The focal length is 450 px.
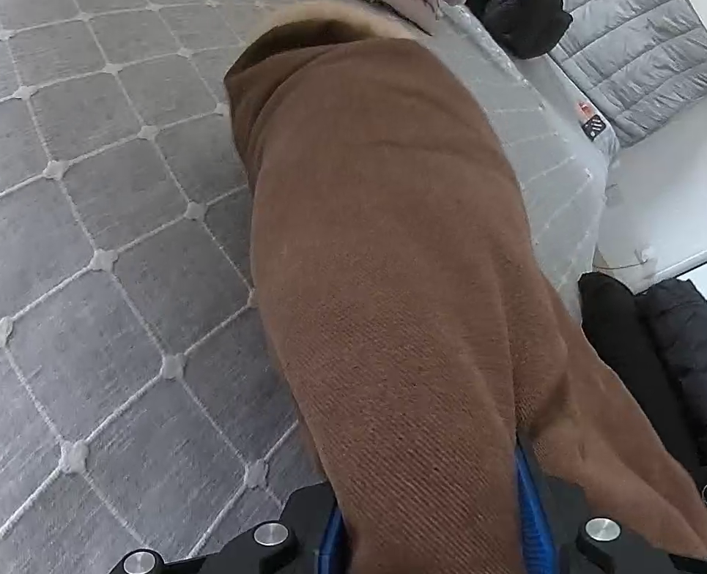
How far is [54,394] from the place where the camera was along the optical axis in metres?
0.17

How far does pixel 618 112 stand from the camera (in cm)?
145.0

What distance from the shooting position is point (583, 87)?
1463 millimetres

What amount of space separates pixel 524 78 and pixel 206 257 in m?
1.12

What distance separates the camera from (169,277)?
24.5cm

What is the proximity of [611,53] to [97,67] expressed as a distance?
5.767ft

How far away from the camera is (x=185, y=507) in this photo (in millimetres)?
184

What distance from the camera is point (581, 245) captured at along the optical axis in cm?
74.9

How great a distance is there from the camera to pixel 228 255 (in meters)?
0.28

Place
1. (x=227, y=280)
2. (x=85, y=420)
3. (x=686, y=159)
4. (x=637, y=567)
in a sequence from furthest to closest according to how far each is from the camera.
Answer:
(x=686, y=159) → (x=227, y=280) → (x=85, y=420) → (x=637, y=567)

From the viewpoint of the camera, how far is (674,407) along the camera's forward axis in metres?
0.45

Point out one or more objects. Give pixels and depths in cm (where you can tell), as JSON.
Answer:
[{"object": "grey quilted bedspread", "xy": [32, 220]}, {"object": "large brown woolly coat", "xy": [391, 264]}, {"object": "black garment", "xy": [523, 8], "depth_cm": 101.4}]

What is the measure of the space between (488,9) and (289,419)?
1.24 m

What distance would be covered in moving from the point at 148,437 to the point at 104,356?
0.05 m

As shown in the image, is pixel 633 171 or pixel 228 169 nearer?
pixel 228 169

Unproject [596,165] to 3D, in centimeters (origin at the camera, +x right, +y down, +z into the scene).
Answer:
(69.6, -37.8, 116.7)

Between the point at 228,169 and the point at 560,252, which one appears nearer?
the point at 228,169

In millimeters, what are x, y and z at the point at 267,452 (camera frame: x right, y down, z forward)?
(-49, 87, 231)
